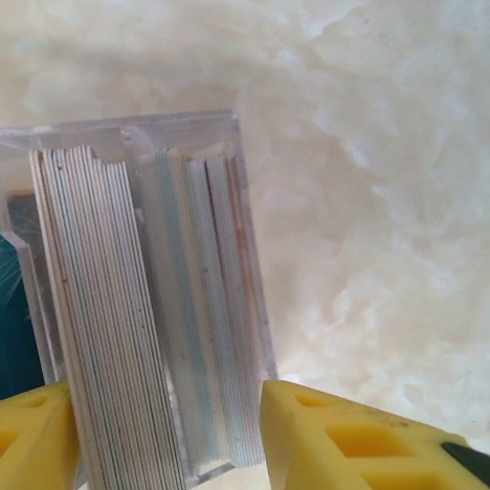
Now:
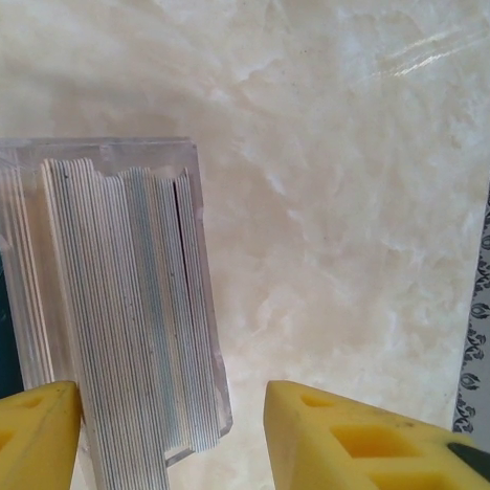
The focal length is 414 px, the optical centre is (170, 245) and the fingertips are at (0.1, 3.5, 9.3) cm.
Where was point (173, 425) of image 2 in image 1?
[210, 438]
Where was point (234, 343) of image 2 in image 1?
[305, 338]
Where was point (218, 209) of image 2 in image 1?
[286, 188]
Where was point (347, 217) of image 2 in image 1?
[450, 191]
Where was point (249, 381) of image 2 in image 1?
[324, 380]
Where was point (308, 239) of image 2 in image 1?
[398, 219]
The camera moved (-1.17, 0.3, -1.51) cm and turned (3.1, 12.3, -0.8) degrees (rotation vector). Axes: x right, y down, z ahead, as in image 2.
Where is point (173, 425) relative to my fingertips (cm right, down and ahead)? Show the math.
Same point in image 1: (210, 438)
Lens distortion: small
Corrected for the turn = (210, 438) rotated by (-3.1, -12.3, 0.8) degrees = (118, 467)
Shift in x = 118 - 173 = -55 px
Pixels from centre = 118 - 170 = -52 px
Depth = (focal length * move right - pixels from centre * move ahead) / shift = (414 * (-1.17) - (-52) * (-1.51)) / (-55) = (-484.38 - 78.52) / (-55) = -562.9 / (-55) = 10.2 cm
Right of the camera = (x - centre x) * depth / focal length = (173 - 170) * 10.2 / 414 = 0.1 cm
Down from the camera = (y - centre y) * depth / focal length = (425 - 245) * 10.2 / 414 = 4.4 cm
Offset = (right, down, depth) - fingertips = (0.1, 4.4, 10.2) - (0.1, 3.5, 9.3) = (0.0, 0.9, 0.9) cm
Between the fingers? maybe
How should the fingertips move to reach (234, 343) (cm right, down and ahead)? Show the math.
Same point in image 1: (305, 338)
Lens distortion: small, but there's too little parallax to triangulate reliably
Estimated depth ~ 19.9 cm
Right of the camera = (x - centre x) * depth / focal length = (234 - 170) * 19.9 / 414 = 3.1 cm
Down from the camera = (y - centre y) * depth / focal length = (343 - 245) * 19.9 / 414 = 4.7 cm
Offset = (right, down, depth) - fingertips = (3.1, 4.7, 19.9) - (0.1, 3.5, 9.3) = (3.0, 1.2, 10.6) cm
Between the fingers? no
